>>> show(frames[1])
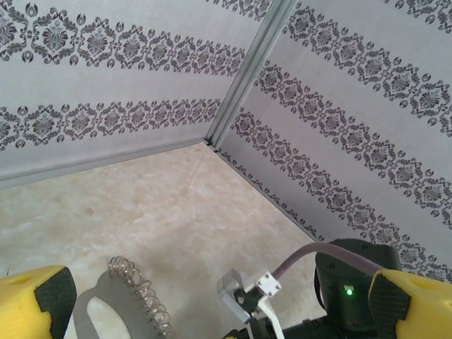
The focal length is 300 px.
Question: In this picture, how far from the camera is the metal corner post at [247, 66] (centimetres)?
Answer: 72.7 cm

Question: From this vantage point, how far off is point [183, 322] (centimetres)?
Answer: 37.3 cm

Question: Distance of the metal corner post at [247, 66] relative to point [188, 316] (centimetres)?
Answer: 56.9 cm

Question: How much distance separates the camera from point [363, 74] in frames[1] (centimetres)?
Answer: 60.8 cm

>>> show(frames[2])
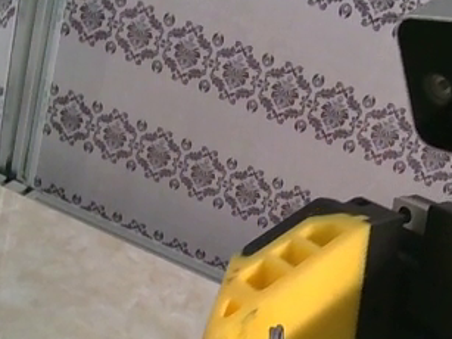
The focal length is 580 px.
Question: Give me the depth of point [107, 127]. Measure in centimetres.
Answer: 72.8 cm

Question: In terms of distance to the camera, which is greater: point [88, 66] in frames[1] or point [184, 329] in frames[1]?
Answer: Point [88, 66] in frames[1]

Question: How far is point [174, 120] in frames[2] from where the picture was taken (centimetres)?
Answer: 69.7 cm

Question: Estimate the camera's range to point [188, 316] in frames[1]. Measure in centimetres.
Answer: 38.2 cm

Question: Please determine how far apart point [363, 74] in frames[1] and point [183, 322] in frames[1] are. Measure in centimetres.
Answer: 56.3 cm

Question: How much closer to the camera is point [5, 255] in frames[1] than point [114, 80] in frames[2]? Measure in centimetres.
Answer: 36.7 cm

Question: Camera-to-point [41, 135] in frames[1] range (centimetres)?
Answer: 44.0 cm

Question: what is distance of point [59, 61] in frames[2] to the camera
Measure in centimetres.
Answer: 71.6 cm

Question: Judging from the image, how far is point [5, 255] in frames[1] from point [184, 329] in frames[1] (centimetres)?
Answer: 23.0 cm

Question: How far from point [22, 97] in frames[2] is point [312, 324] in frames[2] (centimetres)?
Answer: 63.5 cm

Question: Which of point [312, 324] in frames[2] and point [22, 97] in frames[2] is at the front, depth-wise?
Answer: Point [312, 324] in frames[2]

